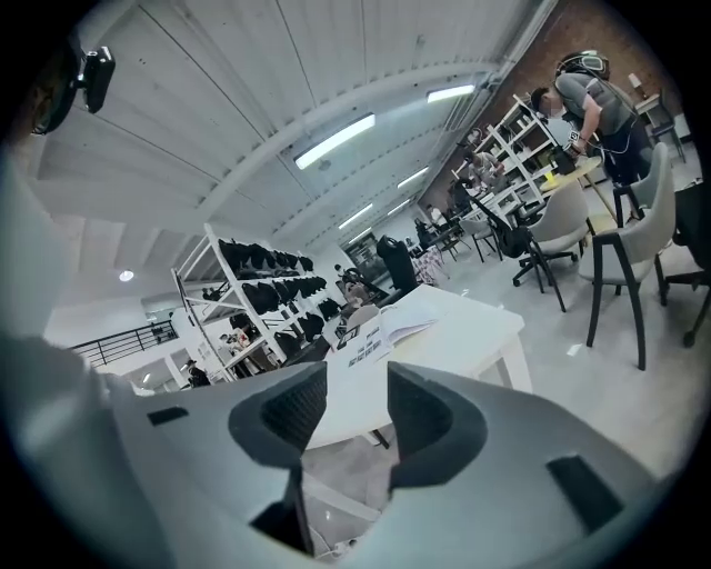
<question>What's the distance to the book seen at <386, 323> from the camera position, in m?</question>
<answer>0.49 m.</answer>
<question>Estimate depth: the spot at <473, 200>. Answer in m.</question>
<answer>1.13 m.</answer>
<question>In terms of distance to the camera, which is greater: the spot at <452, 141> or the spot at <259, 216>?</question>
<answer>The spot at <452, 141>.</answer>
<question>how far is the book seen at <386, 323> from the spot at <423, 131> in real life
Answer in m.</question>
<answer>4.57 m.</answer>
<question>Would you say the spot at <322, 176> or the spot at <318, 162> is farther from the camera?</question>
<answer>The spot at <322, 176>.</answer>
<question>What's the camera's distance to the spot at <284, 213>, in m?</question>
<answer>3.11 m.</answer>
